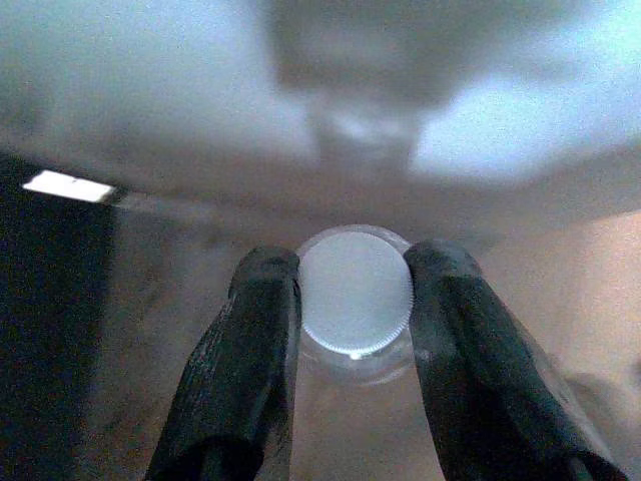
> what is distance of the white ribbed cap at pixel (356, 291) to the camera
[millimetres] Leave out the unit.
95
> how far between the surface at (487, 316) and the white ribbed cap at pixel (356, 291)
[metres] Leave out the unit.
0.034
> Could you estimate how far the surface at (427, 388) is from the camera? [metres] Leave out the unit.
0.084
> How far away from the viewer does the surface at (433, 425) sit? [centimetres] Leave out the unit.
8.2
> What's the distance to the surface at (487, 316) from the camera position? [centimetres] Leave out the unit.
6.6
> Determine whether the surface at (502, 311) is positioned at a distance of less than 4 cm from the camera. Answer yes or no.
no
